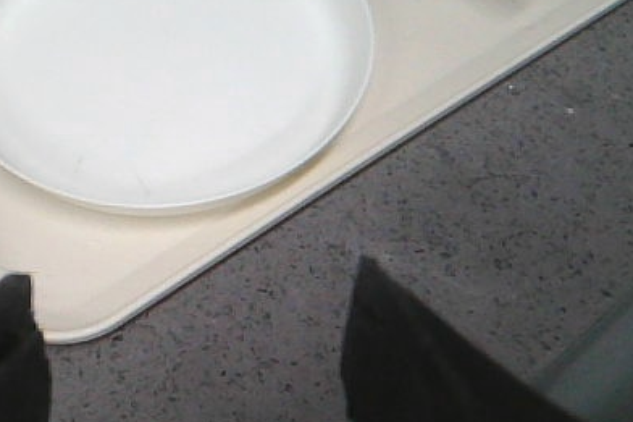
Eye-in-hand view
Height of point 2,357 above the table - 7 inches
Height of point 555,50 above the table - 0 inches
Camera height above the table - 10 inches
